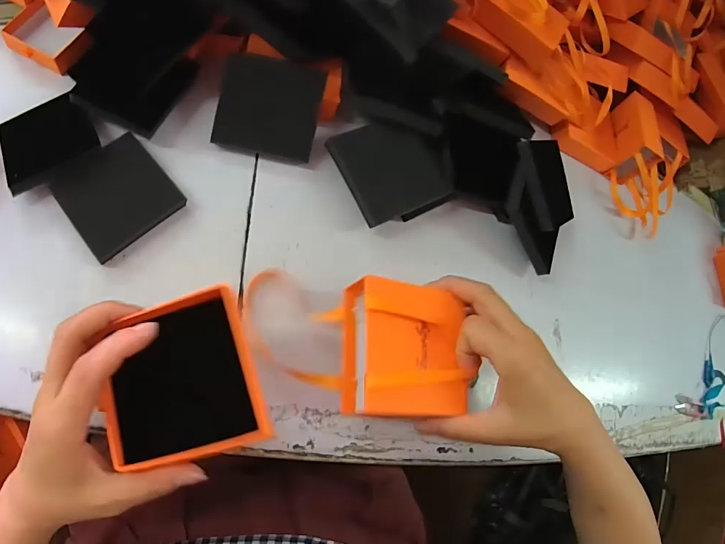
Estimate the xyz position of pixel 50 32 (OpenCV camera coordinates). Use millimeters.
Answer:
(-297, -265, 331)

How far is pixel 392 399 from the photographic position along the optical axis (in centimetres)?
29.3

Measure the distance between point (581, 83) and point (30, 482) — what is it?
62.3 cm

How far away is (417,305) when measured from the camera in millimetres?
318

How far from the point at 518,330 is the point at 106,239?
0.313 metres

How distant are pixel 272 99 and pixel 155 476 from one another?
29.7cm

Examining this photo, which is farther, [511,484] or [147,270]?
[511,484]

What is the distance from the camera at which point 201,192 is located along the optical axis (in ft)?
1.122

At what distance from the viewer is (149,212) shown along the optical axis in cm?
30.9

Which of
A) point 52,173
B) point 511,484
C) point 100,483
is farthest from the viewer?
point 511,484

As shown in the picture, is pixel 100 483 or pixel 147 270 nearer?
pixel 100 483

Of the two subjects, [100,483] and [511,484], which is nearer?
[100,483]

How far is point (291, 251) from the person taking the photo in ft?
1.167

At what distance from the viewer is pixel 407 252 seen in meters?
0.393

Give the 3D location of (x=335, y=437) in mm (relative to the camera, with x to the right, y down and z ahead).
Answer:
(-17, 127, 331)

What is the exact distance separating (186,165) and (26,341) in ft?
0.635

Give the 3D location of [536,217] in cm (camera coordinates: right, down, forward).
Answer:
(16.6, -5.3, 39.9)

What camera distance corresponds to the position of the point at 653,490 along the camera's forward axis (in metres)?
0.761

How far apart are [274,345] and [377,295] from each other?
86 millimetres

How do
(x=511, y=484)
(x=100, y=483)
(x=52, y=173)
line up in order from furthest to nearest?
(x=511, y=484) > (x=52, y=173) > (x=100, y=483)

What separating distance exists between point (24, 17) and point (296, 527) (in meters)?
0.564

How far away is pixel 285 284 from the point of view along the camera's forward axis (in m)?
0.338

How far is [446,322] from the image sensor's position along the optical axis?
0.323 m
